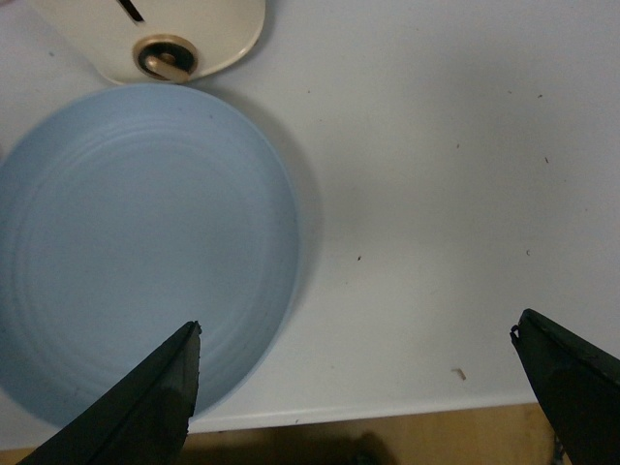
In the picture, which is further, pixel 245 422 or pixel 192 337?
pixel 245 422

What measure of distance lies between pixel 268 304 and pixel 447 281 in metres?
0.114

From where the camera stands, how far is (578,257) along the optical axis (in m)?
0.240

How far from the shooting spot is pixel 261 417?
24.0 cm

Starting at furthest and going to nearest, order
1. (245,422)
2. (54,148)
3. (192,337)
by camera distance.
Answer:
(54,148)
(245,422)
(192,337)

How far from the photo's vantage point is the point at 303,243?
0.847 ft

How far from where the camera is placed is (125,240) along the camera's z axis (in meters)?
0.267

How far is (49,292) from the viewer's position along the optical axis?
0.265 metres

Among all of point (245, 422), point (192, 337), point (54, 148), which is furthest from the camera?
point (54, 148)

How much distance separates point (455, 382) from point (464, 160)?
5.65 inches

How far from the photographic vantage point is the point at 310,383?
0.791ft

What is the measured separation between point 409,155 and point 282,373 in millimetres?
167

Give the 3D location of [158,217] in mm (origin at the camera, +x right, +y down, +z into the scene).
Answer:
(-105, -14, 267)

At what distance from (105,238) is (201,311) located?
8.8 centimetres

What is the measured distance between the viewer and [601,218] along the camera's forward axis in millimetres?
244

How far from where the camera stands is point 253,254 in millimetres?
253

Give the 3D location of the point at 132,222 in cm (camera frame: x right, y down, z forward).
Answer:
(-12.5, -1.0, 26.9)

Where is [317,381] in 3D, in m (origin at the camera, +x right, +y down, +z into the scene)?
(0.004, 0.090, 0.241)

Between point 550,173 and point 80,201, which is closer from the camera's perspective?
point 550,173

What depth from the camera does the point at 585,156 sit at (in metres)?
0.252

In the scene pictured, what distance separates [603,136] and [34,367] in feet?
1.320

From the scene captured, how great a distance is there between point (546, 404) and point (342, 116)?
0.224 metres

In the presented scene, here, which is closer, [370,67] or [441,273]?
[441,273]
